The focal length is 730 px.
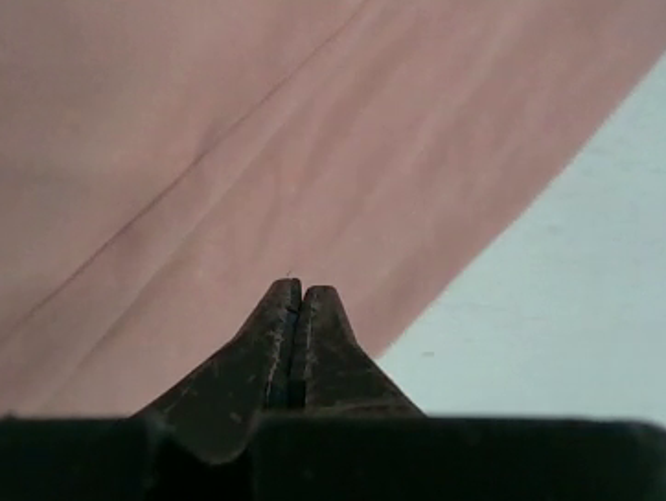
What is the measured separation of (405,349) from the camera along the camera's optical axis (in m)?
0.309

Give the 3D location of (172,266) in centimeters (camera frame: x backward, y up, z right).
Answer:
(-24.9, -0.5, -5.5)

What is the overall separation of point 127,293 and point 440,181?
123 millimetres

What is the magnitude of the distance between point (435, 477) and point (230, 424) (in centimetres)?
4.9

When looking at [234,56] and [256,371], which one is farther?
[234,56]

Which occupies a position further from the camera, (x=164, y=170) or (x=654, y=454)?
(x=164, y=170)

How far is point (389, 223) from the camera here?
0.912ft

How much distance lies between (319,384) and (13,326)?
0.176 metres

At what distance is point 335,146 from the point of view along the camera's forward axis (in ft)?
0.832

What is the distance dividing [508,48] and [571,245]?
10.2cm

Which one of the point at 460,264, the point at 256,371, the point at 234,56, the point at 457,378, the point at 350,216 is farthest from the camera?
the point at 457,378

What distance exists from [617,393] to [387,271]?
0.174 meters

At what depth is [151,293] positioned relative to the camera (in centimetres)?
25.0

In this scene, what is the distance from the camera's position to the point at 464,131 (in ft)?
0.896

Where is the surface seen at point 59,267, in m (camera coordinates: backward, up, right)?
(-0.233, -0.005, -0.088)

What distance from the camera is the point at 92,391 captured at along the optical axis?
258 mm

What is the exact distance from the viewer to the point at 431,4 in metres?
0.245

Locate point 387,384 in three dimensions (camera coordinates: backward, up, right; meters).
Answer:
(-0.093, -0.017, 0.007)

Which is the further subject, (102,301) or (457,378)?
(457,378)

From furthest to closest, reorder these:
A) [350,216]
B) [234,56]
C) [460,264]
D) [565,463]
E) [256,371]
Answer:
1. [460,264]
2. [350,216]
3. [234,56]
4. [256,371]
5. [565,463]

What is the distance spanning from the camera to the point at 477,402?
34.2 cm

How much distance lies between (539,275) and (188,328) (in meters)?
0.157

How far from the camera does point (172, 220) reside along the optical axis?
0.791ft
